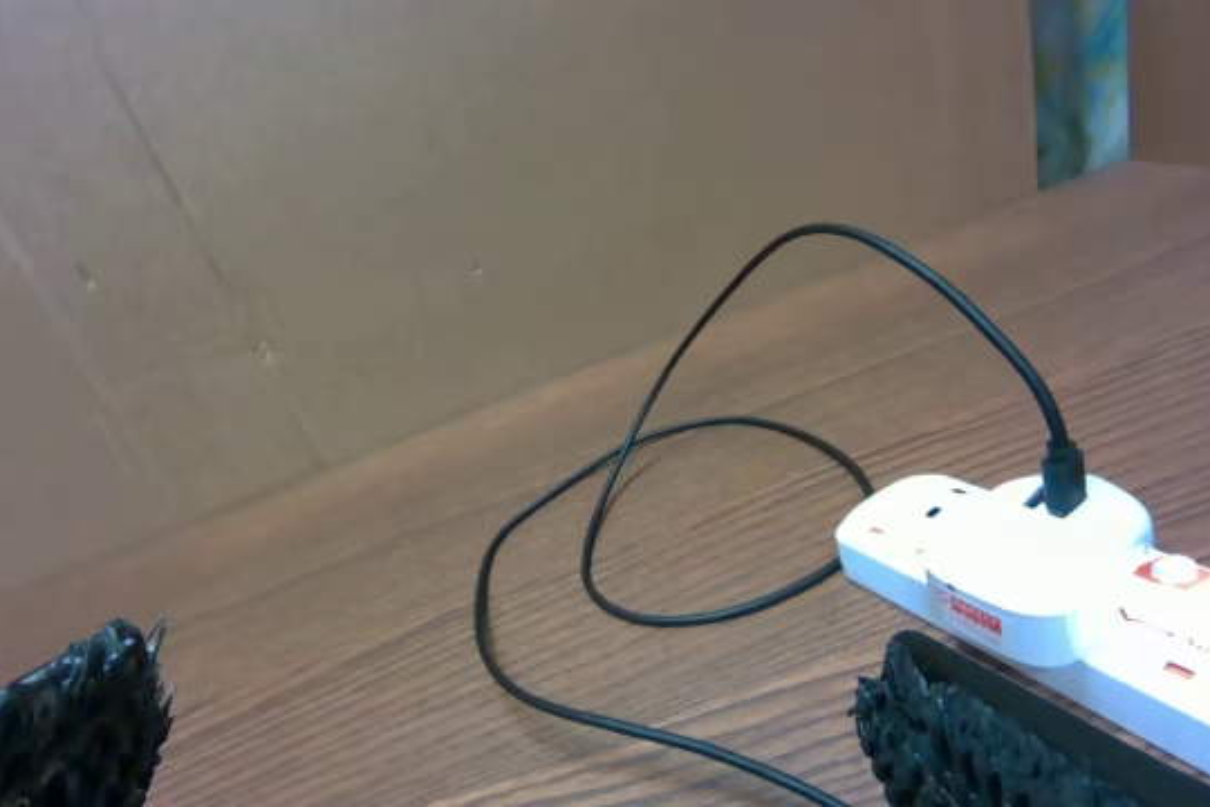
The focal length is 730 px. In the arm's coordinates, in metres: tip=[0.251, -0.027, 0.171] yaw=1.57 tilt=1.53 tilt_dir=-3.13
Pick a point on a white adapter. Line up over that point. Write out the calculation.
White adapter: pixel (1105, 615)
Going straight down, the gripper lands: below the image
Offset right in the image ~ 0.140 m
Offset up in the image ~ 0.107 m
Image right, in the arm's axes = (cos(yaw), sin(yaw)) = (cos(1.57), sin(1.57)) = (0.001, 1.000)
Image up, in the arm's axes = (-sin(yaw), cos(yaw)) = (-1.000, 0.001)
Move = offset right * image right + offset up * image up = 0.140 * (0.001, 1.000) + 0.107 * (-1.000, 0.001) = (-0.107, 0.140) m
Target = tip + move = (0.251, -0.027) + (-0.107, 0.140) = (0.144, 0.113) m
Distance to move = sqrt((-0.107)**2 + 0.140**2) = 0.176 m
Lined up before the move (within 0.02 m)? 0.176 >= 0.02, so no
